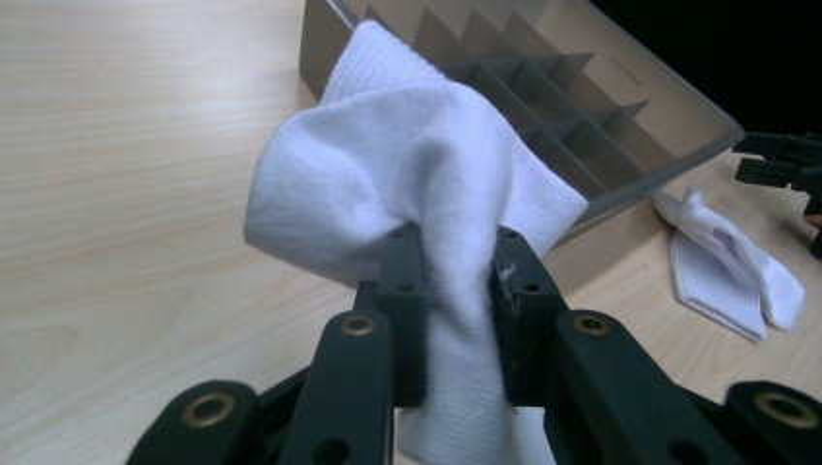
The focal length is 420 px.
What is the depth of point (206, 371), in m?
0.175
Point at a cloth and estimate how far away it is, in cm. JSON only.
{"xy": [735, 285], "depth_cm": 33.3}
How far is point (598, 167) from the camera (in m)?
0.327
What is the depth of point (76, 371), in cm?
16.0
